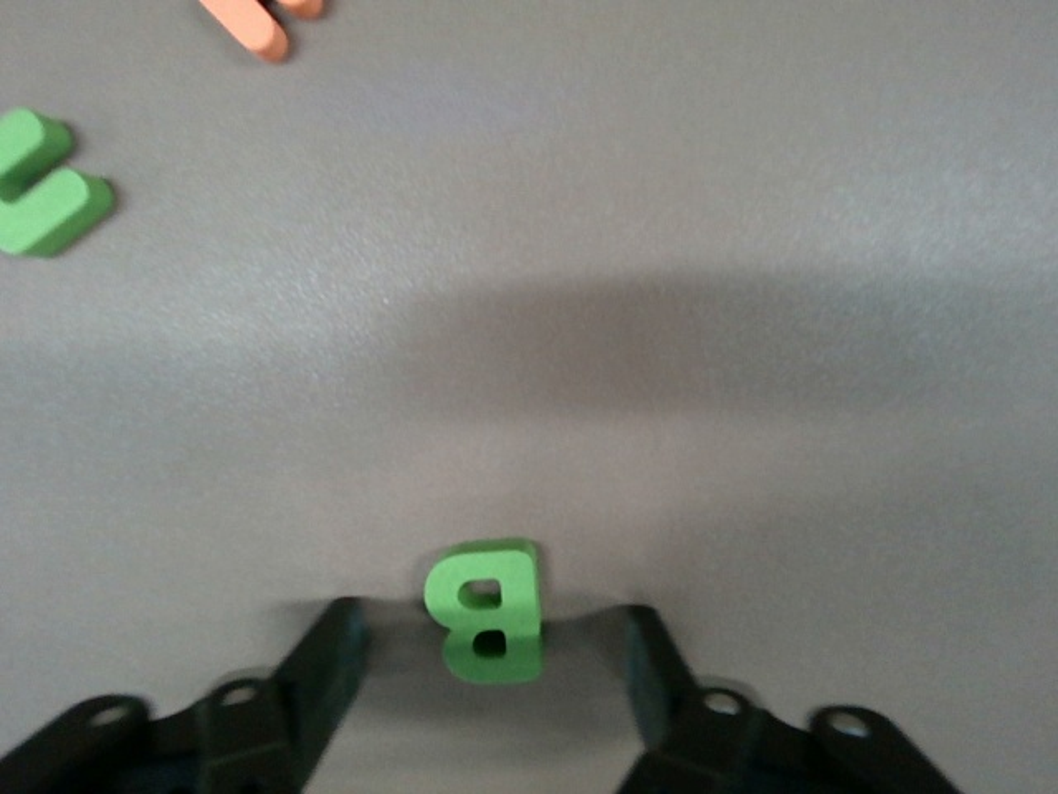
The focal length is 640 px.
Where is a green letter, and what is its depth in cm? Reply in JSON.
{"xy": [493, 645], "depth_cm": 14.7}
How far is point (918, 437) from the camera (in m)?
0.143
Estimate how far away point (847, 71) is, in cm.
13.3
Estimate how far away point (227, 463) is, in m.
0.147
